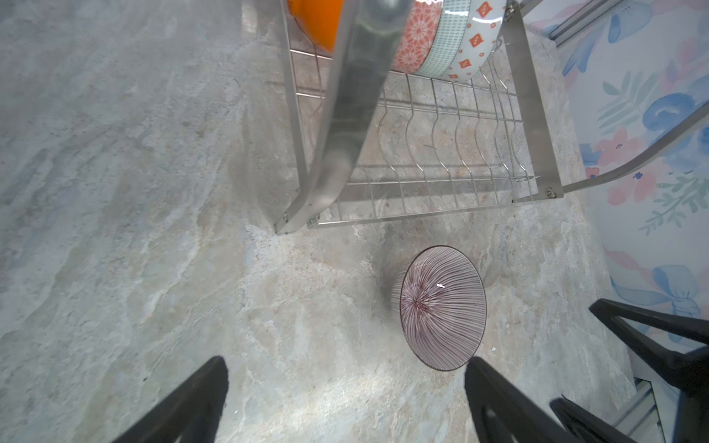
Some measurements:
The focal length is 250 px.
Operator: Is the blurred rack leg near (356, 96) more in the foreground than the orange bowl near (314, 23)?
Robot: yes
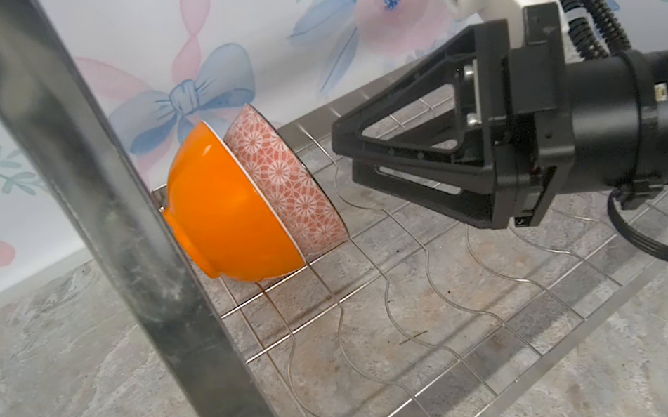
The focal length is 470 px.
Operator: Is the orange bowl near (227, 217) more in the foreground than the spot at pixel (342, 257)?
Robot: yes
